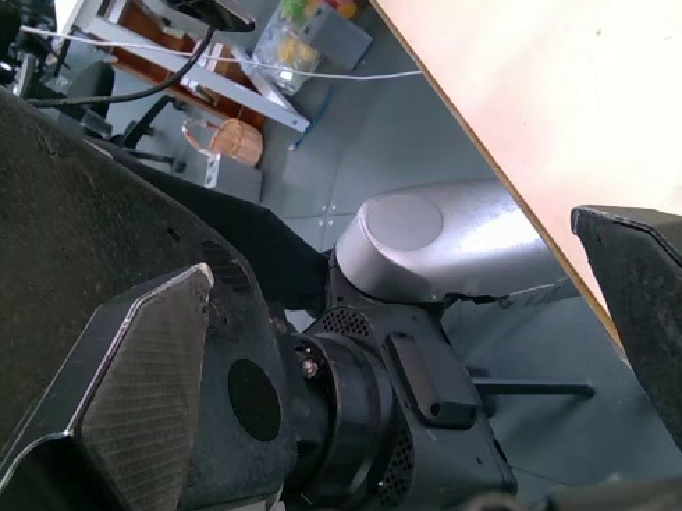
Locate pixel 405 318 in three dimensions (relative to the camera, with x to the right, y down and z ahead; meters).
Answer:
(0.045, 0.043, 0.382)

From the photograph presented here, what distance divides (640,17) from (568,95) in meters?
0.035

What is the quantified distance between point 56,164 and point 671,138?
210 mm

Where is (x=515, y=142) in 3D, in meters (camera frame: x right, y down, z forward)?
(0.066, -0.043, 0.203)

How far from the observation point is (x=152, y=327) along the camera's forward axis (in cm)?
8.3

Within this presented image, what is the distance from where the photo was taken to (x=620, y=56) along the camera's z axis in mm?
183

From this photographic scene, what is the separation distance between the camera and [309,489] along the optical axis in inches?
11.97

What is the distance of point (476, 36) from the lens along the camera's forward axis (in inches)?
9.12

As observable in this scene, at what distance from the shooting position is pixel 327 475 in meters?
0.306

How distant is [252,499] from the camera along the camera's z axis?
0.224 metres

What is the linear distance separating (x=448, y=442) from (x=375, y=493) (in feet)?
0.171

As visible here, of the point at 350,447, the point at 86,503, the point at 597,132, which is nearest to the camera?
the point at 86,503

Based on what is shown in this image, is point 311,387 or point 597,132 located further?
point 311,387

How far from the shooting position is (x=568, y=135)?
0.188 m

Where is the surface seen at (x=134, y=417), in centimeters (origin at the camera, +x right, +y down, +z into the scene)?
(-2.8, 2.2, 7.5)

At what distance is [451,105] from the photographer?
23.2 centimetres

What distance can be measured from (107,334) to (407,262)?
32.0 cm

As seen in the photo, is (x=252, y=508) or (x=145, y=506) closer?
(x=145, y=506)

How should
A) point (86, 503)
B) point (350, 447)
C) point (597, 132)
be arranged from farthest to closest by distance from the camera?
point (350, 447) > point (597, 132) > point (86, 503)

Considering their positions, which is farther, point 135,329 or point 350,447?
point 350,447

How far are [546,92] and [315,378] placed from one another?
0.199 m

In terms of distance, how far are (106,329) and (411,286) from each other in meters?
0.326

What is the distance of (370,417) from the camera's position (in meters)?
0.320
